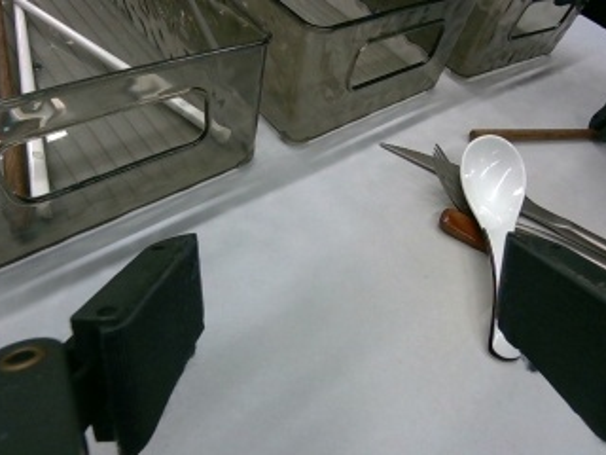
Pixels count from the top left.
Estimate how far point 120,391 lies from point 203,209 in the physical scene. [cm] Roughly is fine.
15 centimeters

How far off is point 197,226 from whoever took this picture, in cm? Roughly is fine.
21 centimeters

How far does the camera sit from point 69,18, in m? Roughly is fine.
0.29 meters

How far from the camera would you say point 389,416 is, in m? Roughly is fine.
0.17 meters

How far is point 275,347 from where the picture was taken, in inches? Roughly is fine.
7 inches

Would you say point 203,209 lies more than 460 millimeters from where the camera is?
No

